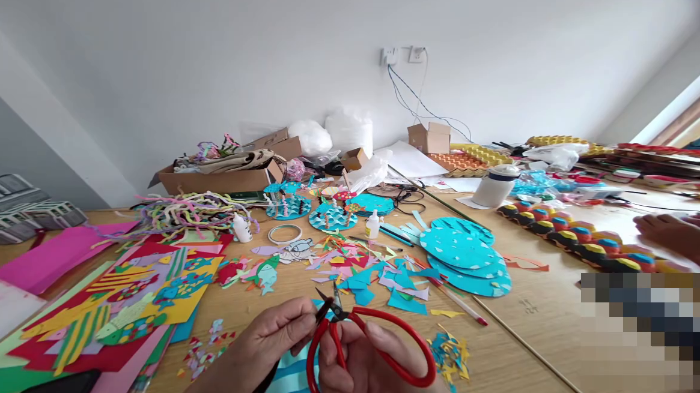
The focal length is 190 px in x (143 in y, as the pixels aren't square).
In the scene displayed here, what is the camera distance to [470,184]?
2.873 ft

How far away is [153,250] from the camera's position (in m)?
0.411

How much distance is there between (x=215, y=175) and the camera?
541 millimetres

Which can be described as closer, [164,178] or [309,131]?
[164,178]

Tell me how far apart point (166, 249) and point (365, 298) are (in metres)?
0.475

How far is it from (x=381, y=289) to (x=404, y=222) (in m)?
0.267

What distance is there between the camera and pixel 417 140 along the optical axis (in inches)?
44.05

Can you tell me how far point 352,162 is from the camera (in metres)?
0.862

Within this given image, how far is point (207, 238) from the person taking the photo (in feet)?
1.552

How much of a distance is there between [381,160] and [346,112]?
464mm

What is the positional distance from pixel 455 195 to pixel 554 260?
0.346 m

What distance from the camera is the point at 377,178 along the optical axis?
756 millimetres

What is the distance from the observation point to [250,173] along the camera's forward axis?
56.5 centimetres

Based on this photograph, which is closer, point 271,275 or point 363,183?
point 271,275

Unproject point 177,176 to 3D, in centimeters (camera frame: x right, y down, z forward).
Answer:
(-52.5, -8.1, 51.6)

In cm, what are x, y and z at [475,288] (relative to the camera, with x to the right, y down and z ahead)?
(23.1, 22.7, 39.2)

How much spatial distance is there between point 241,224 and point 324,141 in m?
0.676

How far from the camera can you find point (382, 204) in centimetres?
63.1

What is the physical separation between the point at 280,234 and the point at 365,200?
0.309 metres

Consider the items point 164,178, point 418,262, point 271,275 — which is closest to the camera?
point 271,275

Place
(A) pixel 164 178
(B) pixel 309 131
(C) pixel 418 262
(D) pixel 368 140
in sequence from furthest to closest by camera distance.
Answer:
1. (D) pixel 368 140
2. (B) pixel 309 131
3. (A) pixel 164 178
4. (C) pixel 418 262

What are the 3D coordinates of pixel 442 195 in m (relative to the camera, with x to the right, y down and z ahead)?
(0.351, -0.010, 0.761)
